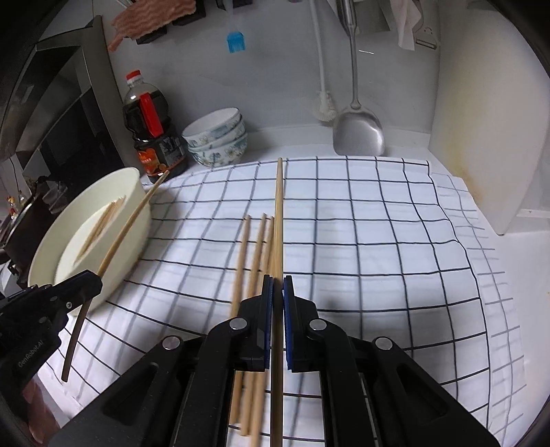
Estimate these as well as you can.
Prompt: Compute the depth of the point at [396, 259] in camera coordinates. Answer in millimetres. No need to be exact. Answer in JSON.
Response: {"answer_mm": 196}

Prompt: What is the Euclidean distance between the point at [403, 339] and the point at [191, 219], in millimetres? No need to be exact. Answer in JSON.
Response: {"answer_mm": 298}

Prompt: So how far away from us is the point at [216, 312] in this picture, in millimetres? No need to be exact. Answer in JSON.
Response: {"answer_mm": 190}

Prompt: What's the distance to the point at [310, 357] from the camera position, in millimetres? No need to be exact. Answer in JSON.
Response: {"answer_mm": 66}

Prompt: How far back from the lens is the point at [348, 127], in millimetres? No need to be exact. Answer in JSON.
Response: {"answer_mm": 299}

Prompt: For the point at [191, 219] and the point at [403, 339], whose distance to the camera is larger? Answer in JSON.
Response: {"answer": "point at [191, 219]"}

